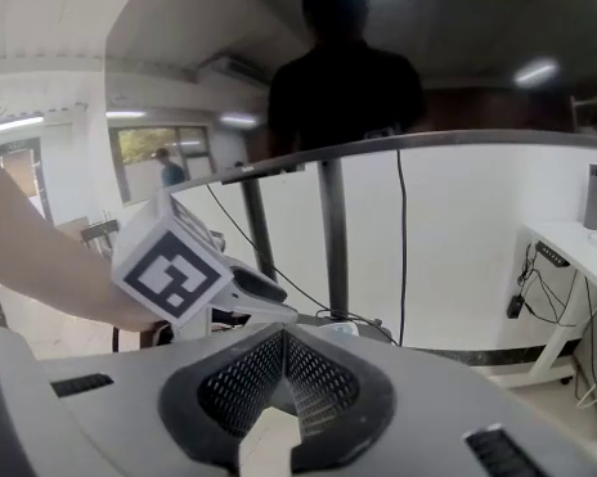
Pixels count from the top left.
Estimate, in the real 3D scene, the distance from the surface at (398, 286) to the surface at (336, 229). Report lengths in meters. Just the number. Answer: 0.553
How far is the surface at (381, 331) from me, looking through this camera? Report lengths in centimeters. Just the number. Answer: 41.8
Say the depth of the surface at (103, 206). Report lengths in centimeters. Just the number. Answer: 198.9
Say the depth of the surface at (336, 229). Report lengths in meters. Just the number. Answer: 0.400
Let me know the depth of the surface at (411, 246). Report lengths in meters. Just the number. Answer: 0.702
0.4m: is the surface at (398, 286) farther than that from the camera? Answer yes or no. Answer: Yes
